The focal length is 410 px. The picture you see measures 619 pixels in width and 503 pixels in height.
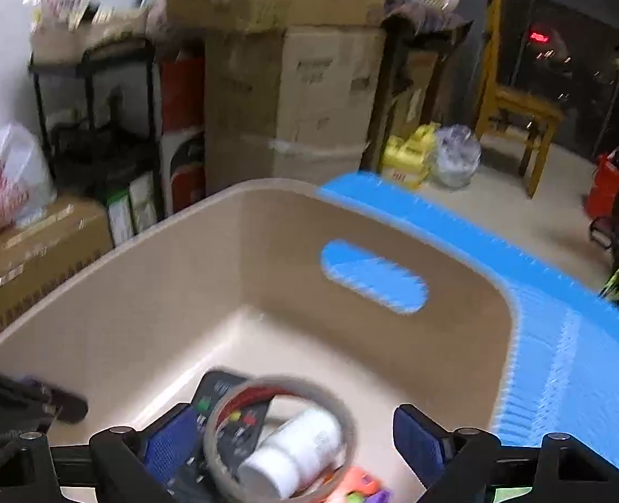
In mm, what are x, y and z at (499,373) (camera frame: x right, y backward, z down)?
(93, -179, 56)

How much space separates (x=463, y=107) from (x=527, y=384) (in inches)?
74.58

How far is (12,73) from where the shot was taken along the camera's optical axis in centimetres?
80.6

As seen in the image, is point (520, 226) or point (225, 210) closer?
point (225, 210)

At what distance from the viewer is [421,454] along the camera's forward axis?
99 millimetres

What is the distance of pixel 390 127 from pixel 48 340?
138.6cm

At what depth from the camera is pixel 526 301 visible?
0.407 meters

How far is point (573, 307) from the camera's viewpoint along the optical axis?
40.9 cm

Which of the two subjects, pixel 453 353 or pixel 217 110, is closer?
pixel 453 353

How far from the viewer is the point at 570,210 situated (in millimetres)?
1760

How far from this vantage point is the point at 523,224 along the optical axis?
60.36 inches

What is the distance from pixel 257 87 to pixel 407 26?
17.92 inches

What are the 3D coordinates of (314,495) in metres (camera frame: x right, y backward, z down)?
(0.003, -0.187, 0.125)

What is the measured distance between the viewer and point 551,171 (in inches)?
84.21

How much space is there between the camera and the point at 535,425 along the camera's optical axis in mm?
281

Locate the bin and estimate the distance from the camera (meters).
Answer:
(138, 282), 0.230 meters

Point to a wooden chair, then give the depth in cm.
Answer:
[525, 101], 162.5 cm

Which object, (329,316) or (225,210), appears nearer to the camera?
(225,210)

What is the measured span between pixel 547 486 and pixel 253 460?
175 mm
